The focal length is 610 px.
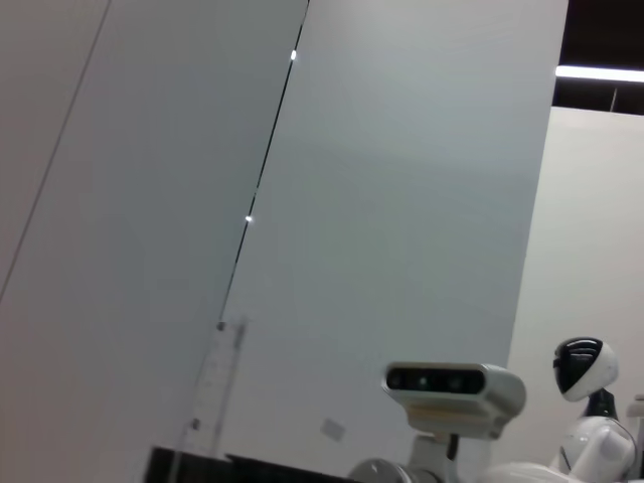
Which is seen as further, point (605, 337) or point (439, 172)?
point (605, 337)

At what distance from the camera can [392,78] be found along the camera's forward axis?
942 mm

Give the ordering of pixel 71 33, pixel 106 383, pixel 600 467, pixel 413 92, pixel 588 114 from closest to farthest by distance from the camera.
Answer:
pixel 71 33 < pixel 106 383 < pixel 413 92 < pixel 600 467 < pixel 588 114

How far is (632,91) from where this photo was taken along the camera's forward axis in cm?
420.3

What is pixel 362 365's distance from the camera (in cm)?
83.0

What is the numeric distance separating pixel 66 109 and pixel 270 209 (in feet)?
1.352

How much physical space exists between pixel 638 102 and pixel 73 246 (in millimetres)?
4424

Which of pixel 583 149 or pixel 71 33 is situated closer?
pixel 71 33

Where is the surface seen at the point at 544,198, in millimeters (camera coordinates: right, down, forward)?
(1109, -221, 2985)

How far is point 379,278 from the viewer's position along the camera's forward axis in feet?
2.818

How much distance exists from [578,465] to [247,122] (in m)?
1.472

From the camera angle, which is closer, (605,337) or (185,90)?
(185,90)

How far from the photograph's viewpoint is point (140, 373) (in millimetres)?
724

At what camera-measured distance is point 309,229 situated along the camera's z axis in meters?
0.902

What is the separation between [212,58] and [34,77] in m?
0.291

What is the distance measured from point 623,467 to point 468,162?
128.0 centimetres

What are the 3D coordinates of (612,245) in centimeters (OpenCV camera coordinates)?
(137.8, 0.3, 287.3)

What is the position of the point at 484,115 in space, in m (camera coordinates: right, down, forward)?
(0.245, -0.187, 0.893)

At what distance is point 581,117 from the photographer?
3.106m

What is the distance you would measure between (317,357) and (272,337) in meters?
0.072

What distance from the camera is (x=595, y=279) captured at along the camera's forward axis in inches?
111.81

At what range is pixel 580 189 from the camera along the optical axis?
2978 mm

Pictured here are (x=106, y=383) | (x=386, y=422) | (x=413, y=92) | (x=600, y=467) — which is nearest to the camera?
(x=106, y=383)
